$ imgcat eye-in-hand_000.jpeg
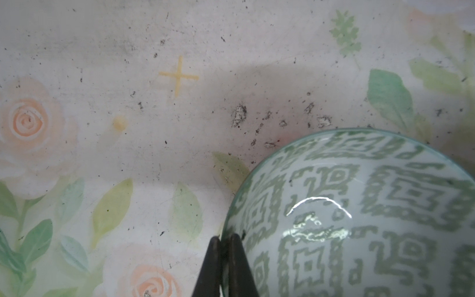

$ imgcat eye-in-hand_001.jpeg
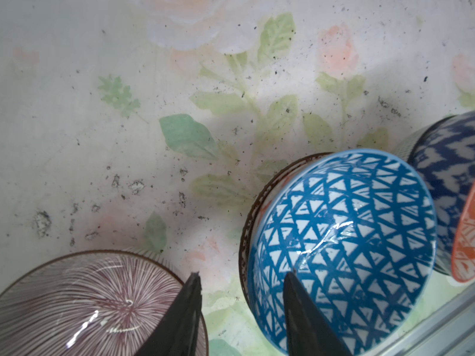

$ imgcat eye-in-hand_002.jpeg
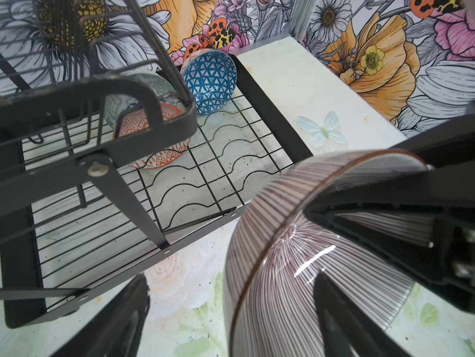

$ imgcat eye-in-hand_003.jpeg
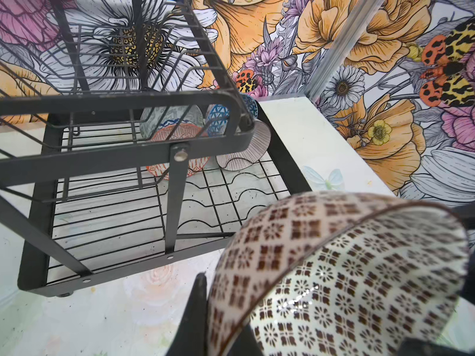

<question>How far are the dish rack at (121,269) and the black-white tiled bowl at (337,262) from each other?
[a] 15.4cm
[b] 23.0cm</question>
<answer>b</answer>
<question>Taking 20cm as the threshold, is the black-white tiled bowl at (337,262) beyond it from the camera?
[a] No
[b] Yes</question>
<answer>a</answer>
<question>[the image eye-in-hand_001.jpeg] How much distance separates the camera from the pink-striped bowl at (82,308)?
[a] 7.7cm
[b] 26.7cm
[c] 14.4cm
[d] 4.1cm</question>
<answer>c</answer>
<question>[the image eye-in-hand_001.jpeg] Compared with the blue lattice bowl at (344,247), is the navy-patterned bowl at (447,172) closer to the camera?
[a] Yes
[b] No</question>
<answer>a</answer>
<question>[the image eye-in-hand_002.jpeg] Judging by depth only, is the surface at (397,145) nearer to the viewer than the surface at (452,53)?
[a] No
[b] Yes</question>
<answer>b</answer>
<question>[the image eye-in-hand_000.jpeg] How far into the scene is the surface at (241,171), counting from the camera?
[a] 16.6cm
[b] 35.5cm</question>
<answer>a</answer>
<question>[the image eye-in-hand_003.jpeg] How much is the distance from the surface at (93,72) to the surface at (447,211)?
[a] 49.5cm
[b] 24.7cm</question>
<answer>a</answer>
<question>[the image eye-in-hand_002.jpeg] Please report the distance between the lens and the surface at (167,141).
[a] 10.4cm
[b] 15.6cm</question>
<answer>a</answer>
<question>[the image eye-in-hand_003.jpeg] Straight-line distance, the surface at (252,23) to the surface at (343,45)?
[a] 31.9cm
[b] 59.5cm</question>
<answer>a</answer>
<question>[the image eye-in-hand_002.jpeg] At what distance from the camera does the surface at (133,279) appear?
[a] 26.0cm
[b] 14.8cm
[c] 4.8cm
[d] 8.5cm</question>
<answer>d</answer>
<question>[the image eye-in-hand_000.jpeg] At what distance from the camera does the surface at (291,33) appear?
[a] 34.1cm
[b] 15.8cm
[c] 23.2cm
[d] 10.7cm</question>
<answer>b</answer>
